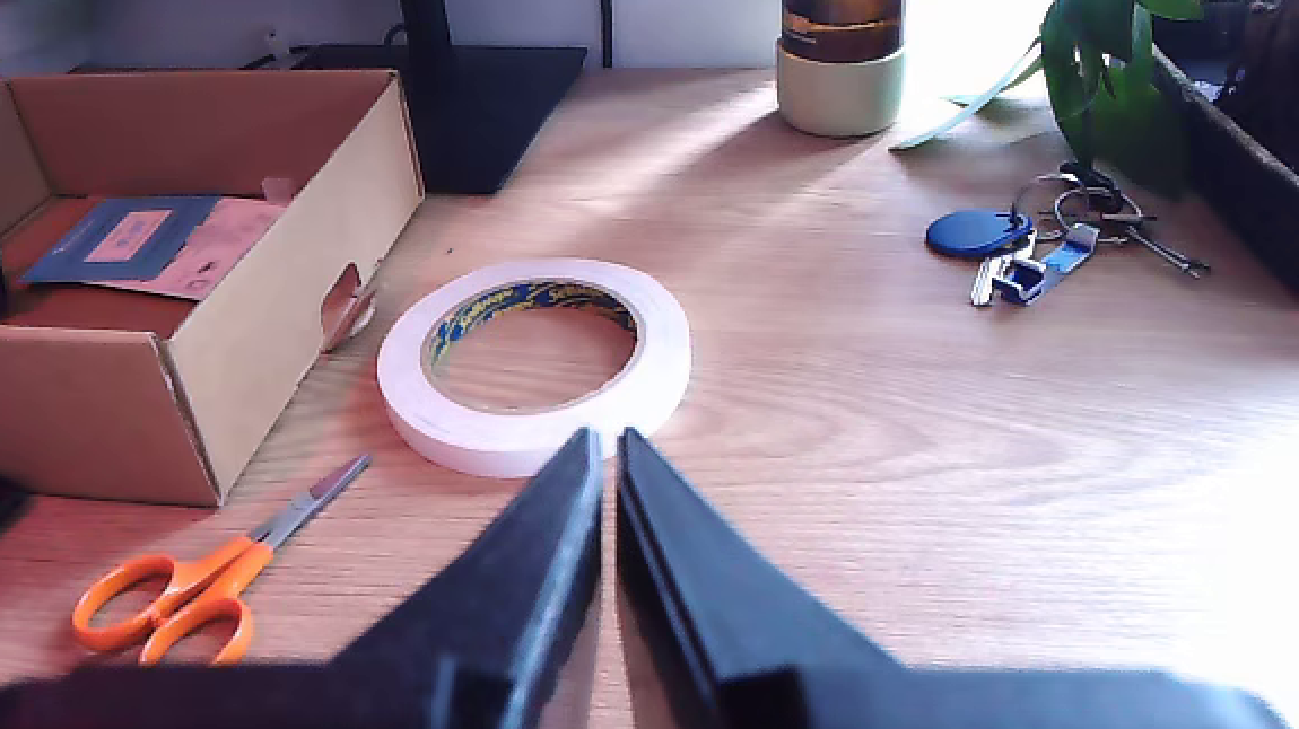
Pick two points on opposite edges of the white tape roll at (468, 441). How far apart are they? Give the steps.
Actual size ≈ 12.0 cm
Edge pixels: (386, 402), (688, 325)
Size in pixels = √((688 − 386)² + (402 − 325)²) = 312 px
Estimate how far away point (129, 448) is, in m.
0.332
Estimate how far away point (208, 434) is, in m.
0.332
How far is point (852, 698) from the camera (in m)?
0.055
